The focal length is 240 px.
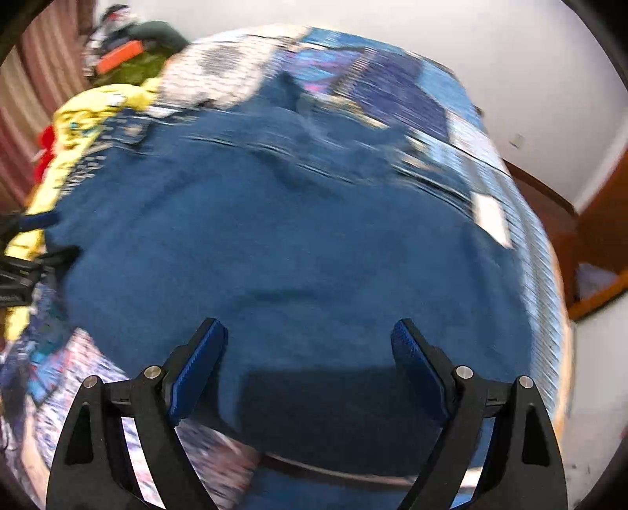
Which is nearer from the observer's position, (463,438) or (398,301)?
(463,438)

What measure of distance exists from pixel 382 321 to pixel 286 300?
0.057 metres

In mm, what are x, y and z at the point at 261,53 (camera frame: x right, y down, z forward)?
(-97, -446, 379)

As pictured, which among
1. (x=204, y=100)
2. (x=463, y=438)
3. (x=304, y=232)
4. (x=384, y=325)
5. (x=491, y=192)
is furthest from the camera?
(x=204, y=100)

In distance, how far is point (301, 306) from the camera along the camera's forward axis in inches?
5.30

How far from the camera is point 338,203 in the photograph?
0.177 meters

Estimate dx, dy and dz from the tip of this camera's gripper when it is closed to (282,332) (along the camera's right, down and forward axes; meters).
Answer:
(-0.014, 0.003, -0.005)

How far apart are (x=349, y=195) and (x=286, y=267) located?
0.077 meters

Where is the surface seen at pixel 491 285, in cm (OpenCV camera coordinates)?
(13.2, 1.8, 13.5)

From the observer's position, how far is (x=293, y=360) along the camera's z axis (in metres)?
0.116

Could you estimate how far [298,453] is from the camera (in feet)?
0.305

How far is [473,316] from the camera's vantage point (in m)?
0.127

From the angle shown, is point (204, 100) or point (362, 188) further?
point (204, 100)

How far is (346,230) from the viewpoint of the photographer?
16.8cm

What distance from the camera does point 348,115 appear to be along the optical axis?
22.6 cm

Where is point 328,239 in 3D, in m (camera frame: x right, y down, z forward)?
(0.015, -0.014, 0.164)

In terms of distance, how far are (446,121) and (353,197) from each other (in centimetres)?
36.7

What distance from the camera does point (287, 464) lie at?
9.4 centimetres

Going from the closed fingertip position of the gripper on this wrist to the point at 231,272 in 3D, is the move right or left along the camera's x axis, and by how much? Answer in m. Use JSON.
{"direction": "left", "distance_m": 0.047}

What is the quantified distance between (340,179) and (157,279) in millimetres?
154

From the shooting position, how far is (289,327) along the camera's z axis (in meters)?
0.127

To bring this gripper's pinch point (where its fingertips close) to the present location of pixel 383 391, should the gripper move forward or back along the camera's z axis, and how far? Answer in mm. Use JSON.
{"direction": "back", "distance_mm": 22}

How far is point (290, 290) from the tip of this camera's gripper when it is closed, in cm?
2.4

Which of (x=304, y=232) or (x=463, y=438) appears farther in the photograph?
(x=304, y=232)

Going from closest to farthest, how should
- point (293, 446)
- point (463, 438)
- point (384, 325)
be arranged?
point (463, 438) → point (293, 446) → point (384, 325)

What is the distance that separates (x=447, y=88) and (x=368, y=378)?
633mm

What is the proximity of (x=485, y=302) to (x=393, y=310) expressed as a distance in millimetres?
70
